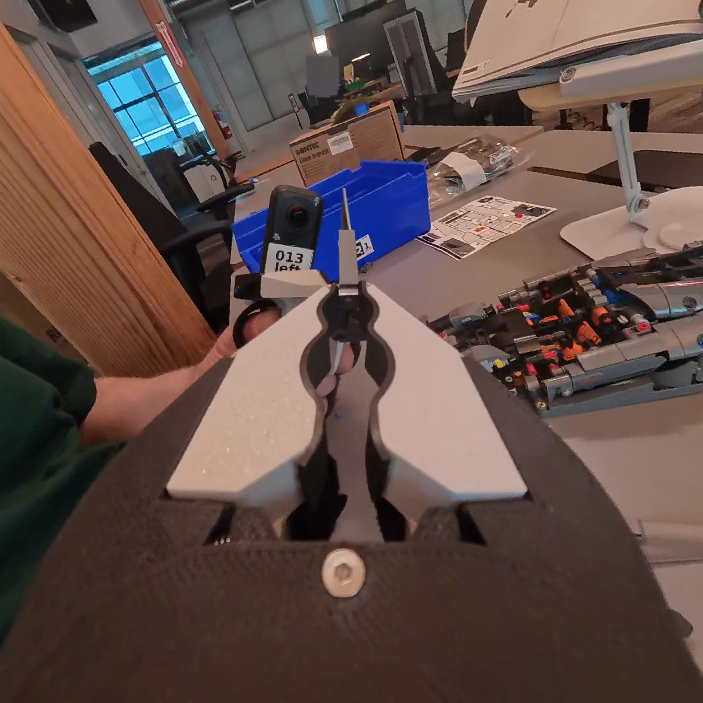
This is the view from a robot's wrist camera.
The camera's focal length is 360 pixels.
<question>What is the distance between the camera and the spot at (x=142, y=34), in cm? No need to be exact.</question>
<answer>The camera sees the spot at (x=142, y=34) at a depth of 452 centimetres.</answer>
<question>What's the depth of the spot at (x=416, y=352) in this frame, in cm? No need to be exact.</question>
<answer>In camera coordinates, the spot at (x=416, y=352) has a depth of 10 centimetres.</answer>
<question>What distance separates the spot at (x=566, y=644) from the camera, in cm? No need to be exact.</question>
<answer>From the look of it, the spot at (x=566, y=644) is 5 centimetres from the camera.</answer>
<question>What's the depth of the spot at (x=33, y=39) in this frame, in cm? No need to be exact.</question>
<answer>From where the picture was taken, the spot at (x=33, y=39) is about 349 centimetres away.</answer>
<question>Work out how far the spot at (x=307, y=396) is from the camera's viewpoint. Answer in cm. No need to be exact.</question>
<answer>In camera coordinates, the spot at (x=307, y=396) has a depth of 8 centimetres.</answer>
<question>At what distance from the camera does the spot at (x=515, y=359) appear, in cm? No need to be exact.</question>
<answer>The spot at (x=515, y=359) lies at roughly 27 centimetres from the camera.</answer>
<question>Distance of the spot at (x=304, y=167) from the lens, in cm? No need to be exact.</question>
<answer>Looking through the camera, the spot at (x=304, y=167) is about 96 centimetres away.</answer>
